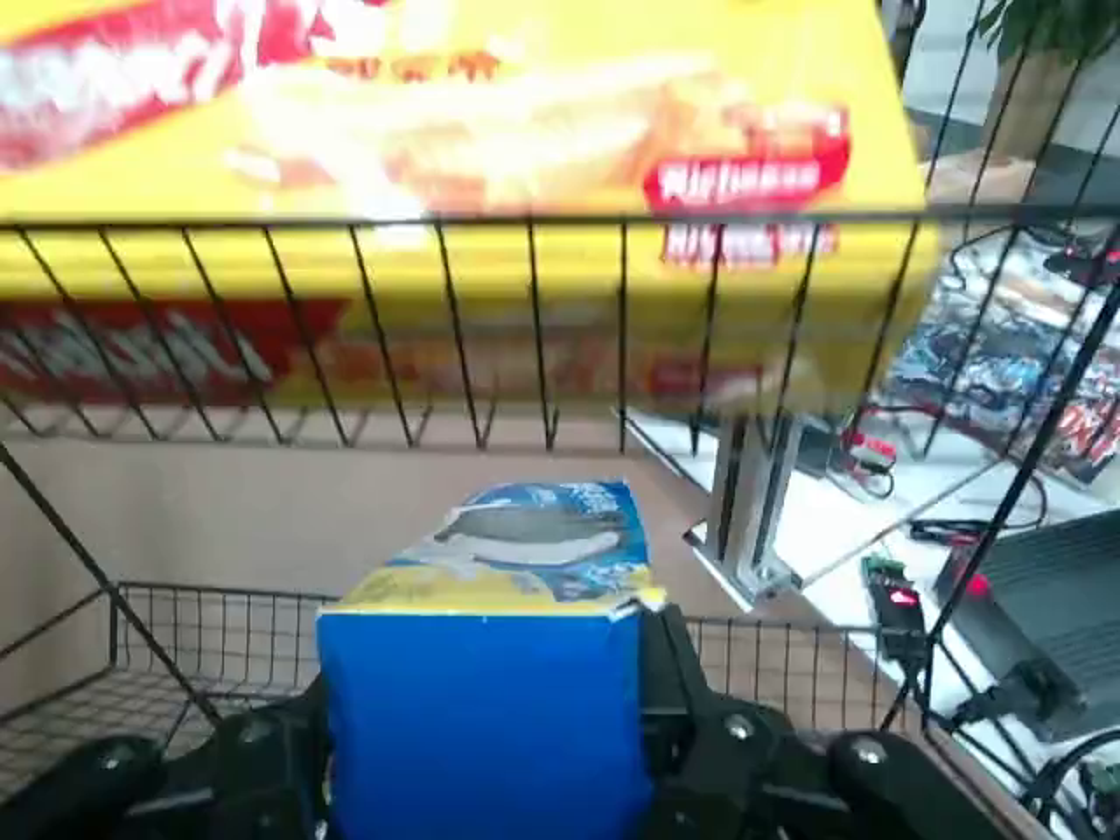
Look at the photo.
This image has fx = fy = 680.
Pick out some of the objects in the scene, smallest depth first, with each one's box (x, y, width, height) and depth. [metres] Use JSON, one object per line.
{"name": "yellow snack package", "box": [0, 0, 936, 410], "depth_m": 0.107}
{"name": "black electronic device", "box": [936, 511, 184, 231], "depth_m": 0.433}
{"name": "metal bracket", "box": [698, 415, 105, 187], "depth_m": 0.440}
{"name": "black electronic device", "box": [861, 555, 67, 117], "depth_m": 0.485}

